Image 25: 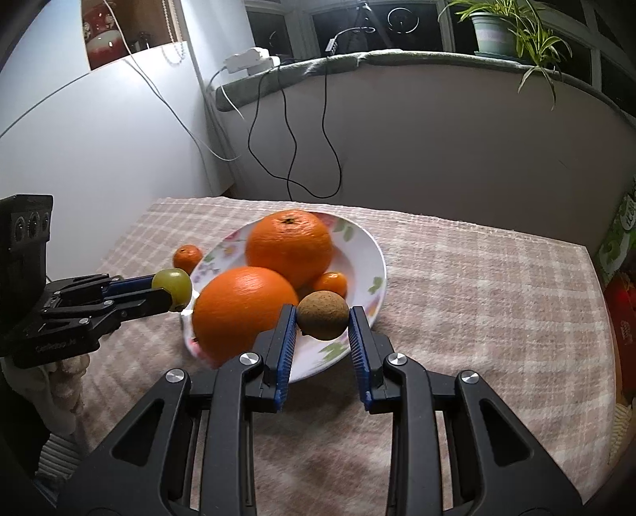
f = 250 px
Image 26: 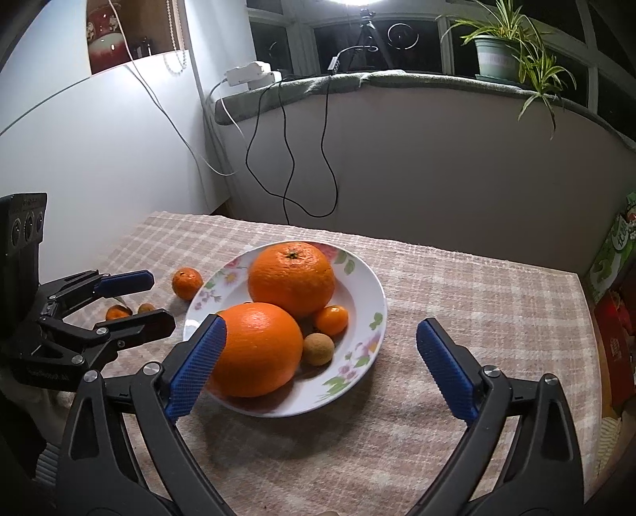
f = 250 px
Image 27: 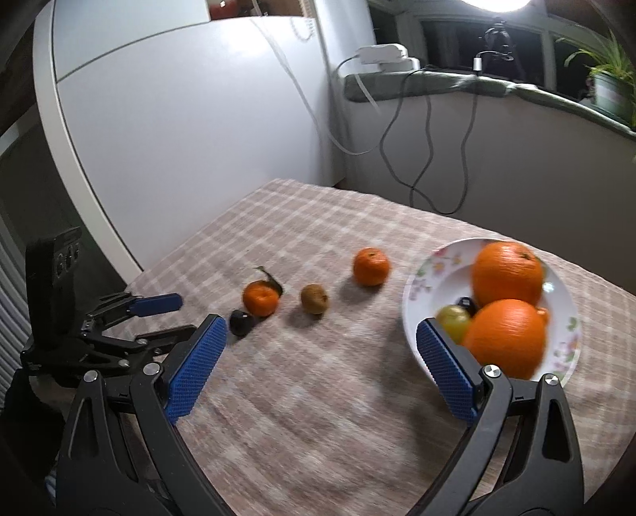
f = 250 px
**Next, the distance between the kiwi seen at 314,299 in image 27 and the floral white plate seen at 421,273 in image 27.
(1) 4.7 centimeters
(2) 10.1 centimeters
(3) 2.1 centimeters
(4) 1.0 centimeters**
2

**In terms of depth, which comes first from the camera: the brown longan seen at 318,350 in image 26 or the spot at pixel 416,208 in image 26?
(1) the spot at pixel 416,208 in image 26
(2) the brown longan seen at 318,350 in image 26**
2

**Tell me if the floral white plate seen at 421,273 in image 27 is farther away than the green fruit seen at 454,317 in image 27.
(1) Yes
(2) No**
1

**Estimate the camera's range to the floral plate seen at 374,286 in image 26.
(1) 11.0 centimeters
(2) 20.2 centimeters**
2

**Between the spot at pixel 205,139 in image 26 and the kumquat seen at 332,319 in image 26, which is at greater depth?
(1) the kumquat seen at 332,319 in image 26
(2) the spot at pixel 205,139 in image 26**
2

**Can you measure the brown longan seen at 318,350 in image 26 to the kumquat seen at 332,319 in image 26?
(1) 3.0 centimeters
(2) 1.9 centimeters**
1

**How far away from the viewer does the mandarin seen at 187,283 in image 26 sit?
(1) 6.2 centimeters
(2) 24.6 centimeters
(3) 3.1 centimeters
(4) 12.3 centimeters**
2

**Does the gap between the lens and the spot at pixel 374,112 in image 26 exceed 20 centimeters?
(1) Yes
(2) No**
1

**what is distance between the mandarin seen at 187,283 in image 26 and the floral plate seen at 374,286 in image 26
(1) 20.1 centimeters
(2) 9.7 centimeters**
1

